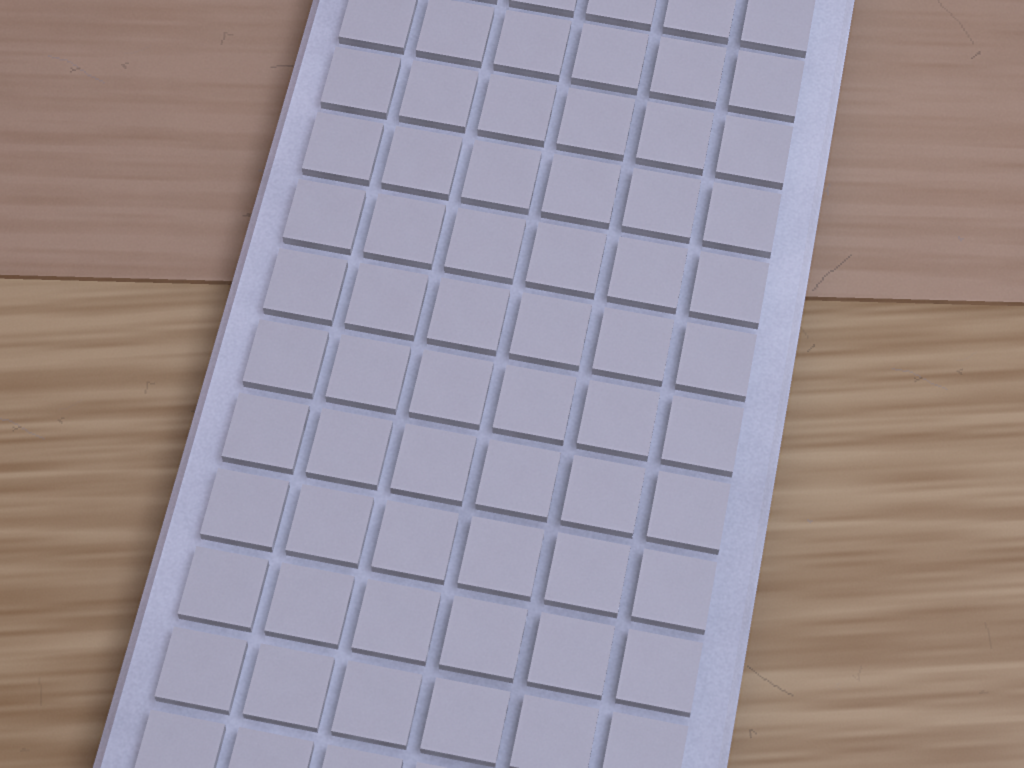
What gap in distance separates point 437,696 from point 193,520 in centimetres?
6.8

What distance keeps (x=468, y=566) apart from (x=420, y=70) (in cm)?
12.9

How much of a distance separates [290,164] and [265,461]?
7.9cm

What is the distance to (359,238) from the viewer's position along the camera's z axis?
0.582 metres

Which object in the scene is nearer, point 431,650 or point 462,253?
point 431,650

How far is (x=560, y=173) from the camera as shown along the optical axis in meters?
0.588

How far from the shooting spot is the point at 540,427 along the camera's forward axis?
1.829 ft

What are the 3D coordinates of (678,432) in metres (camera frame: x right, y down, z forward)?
(0.037, 0.011, 0.557)

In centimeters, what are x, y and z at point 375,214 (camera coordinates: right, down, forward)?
(-3.2, -3.9, 58.2)

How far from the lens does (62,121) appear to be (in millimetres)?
612

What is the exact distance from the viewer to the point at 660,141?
0.592 metres

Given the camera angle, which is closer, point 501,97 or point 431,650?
point 431,650

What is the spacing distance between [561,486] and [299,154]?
0.345ft

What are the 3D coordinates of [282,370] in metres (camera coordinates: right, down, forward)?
(-0.051, -0.003, 0.563)

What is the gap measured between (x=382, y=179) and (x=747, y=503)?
0.378 ft

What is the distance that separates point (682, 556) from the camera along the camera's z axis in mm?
544

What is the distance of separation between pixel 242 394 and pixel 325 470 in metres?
0.027

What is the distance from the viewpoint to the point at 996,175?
60.9 cm

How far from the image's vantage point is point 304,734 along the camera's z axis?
527 mm

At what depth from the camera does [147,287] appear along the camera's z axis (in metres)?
0.594

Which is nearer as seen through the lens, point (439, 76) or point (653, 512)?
point (653, 512)
